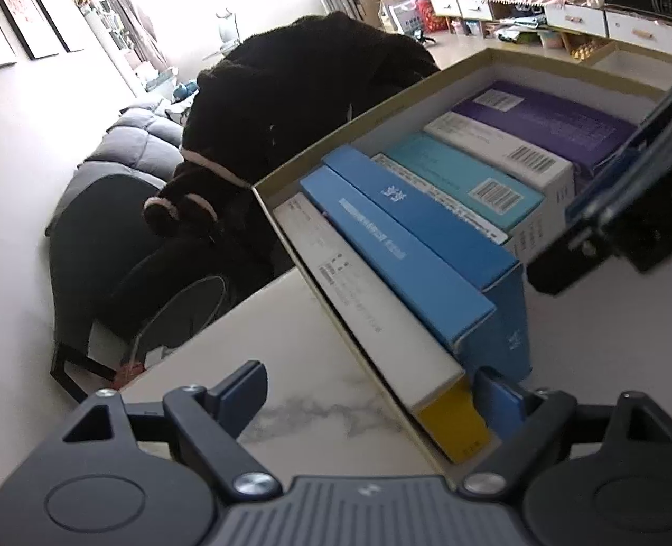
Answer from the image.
The spot at (110, 256) lies at roughly 35 inches from the camera.
In the comparison between the spot at (654, 262) and the marble worktop seen at (309, 342), the closer to the camera is the spot at (654, 262).
Given the spot at (61, 290) and the spot at (603, 155), the farther one from the lens is the spot at (61, 290).
The camera sees the spot at (549, 460) at a depth of 3 inches.
Depth-wise, of the spot at (181, 31) and the spot at (103, 149), the nearer is the spot at (103, 149).
